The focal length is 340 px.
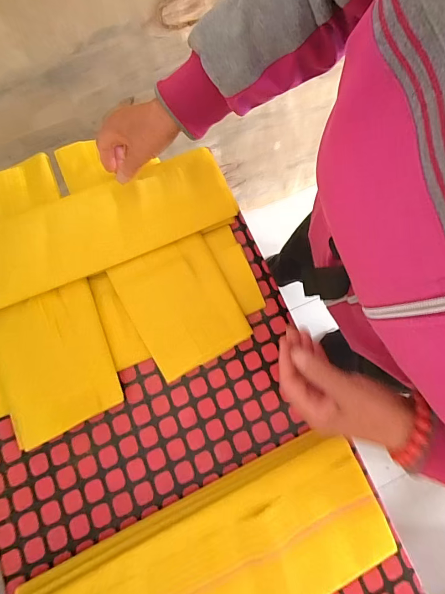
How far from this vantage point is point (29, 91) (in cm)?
55.4

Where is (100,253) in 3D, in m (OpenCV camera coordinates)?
(-0.156, -0.061, 0.448)

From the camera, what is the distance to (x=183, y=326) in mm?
438

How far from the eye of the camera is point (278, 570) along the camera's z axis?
386 mm

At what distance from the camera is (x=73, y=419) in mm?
431

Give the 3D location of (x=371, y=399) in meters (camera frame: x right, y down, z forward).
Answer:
(0.124, 0.081, 0.293)

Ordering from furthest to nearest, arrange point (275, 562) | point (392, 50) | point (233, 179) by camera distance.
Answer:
point (233, 179) > point (275, 562) > point (392, 50)

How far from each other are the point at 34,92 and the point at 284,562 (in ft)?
2.446

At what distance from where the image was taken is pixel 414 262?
0.605 ft

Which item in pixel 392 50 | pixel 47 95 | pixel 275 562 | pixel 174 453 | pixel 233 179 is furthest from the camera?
pixel 233 179

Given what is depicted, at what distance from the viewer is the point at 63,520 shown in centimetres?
44.4

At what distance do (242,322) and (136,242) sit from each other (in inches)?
6.76

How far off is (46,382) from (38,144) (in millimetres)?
477

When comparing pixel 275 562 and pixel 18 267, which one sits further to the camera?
pixel 18 267

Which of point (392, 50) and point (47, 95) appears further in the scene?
point (47, 95)

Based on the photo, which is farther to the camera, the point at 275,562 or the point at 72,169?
the point at 72,169

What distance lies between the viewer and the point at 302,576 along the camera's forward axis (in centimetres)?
38.8

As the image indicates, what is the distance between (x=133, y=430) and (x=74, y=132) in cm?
56.3

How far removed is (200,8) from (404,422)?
65.0cm

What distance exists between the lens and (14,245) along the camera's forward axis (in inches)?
17.87

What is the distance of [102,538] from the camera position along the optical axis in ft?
1.432

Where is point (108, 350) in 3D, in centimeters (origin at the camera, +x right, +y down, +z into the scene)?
(-14.2, 6.0, 45.7)

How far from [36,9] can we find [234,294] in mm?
491
